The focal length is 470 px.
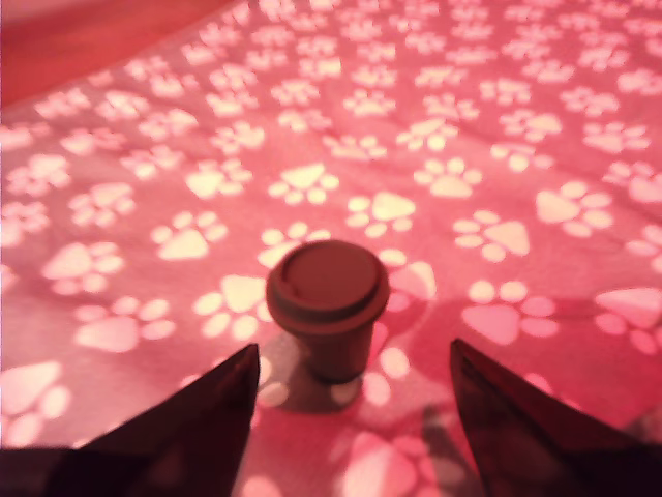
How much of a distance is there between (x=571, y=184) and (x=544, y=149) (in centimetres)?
3.5

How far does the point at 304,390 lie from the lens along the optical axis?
0.151 metres

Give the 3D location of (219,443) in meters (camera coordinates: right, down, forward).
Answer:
(-0.024, 0.040, 0.098)

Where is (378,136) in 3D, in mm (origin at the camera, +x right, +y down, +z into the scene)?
(25, -66, 265)

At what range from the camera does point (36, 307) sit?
0.181 metres

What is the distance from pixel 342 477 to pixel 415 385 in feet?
0.123

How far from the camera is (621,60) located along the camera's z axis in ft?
1.052

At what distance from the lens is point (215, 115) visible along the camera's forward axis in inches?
11.52

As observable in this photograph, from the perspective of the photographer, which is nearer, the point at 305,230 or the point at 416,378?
the point at 416,378

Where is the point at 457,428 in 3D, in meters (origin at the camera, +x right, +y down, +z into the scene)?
(0.037, 0.052, 0.139)

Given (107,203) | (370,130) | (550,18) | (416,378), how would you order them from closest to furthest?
(416,378), (107,203), (370,130), (550,18)

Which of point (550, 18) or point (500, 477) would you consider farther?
point (550, 18)

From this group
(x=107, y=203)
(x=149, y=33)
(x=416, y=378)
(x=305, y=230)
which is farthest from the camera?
(x=149, y=33)

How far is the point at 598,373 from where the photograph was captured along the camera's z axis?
150 mm

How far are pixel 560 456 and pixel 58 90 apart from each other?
1.229 feet

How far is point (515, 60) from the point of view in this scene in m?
0.329

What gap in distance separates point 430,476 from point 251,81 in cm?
28.1

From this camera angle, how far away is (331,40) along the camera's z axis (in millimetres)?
373

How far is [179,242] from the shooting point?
0.682 ft

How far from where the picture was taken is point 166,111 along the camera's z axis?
299mm

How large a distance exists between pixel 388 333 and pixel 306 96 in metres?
0.194

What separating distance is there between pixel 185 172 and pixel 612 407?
0.702ft

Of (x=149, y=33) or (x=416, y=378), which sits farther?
(x=149, y=33)
